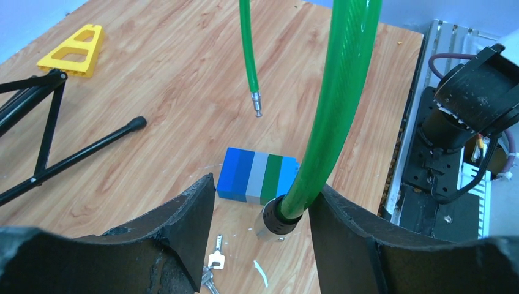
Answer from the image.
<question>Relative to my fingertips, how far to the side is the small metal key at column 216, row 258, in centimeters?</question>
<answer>5.7 centimeters left</answer>
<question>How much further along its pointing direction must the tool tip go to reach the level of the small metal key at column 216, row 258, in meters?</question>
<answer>approximately 0.019 meters</answer>
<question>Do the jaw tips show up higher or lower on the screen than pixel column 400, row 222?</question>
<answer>higher</answer>
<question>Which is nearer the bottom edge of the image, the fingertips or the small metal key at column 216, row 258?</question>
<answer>the small metal key at column 216, row 258</answer>
